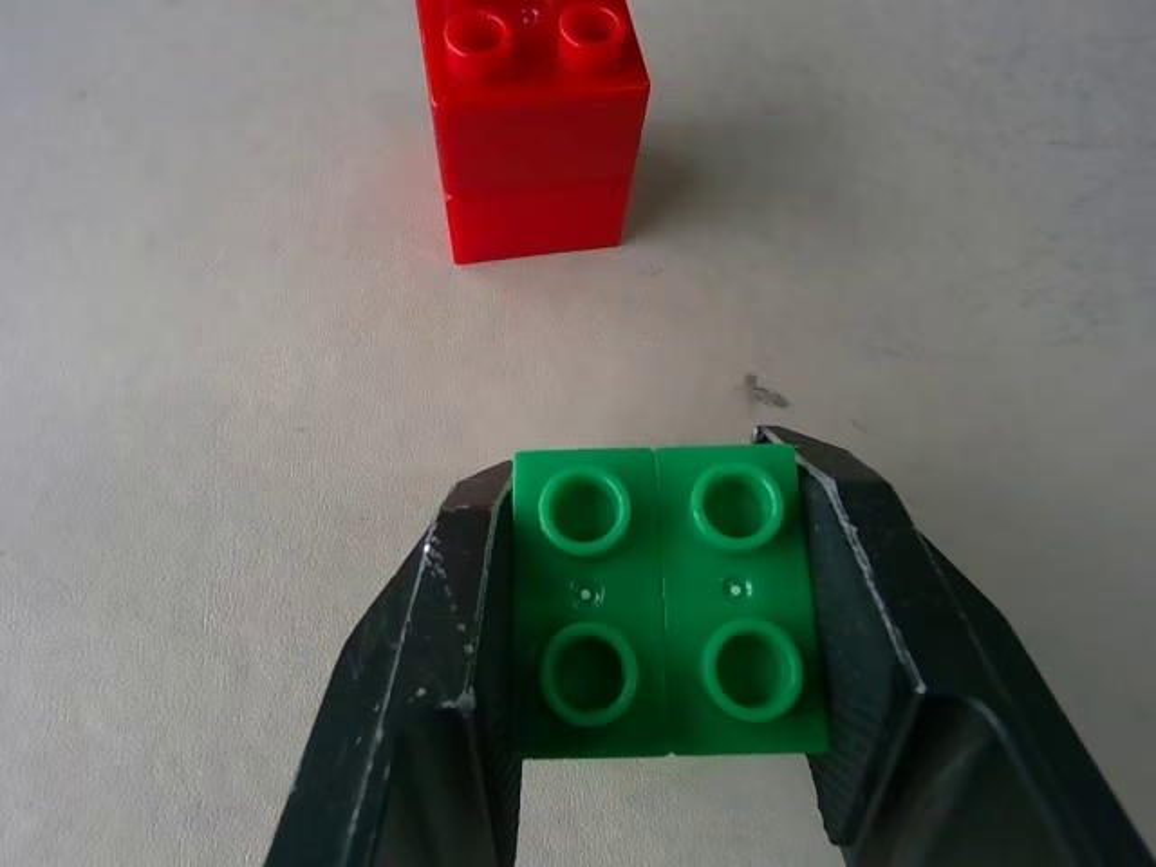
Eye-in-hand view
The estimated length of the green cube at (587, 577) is 3 cm.
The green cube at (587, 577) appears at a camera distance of 8 cm.
